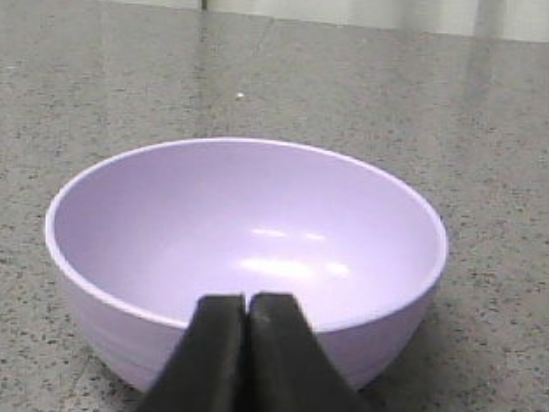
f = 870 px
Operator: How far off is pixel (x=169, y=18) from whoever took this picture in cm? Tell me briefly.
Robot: Roughly 72.5 cm.
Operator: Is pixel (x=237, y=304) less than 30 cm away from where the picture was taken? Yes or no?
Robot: Yes.
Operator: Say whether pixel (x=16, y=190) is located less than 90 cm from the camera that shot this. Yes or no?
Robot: Yes.
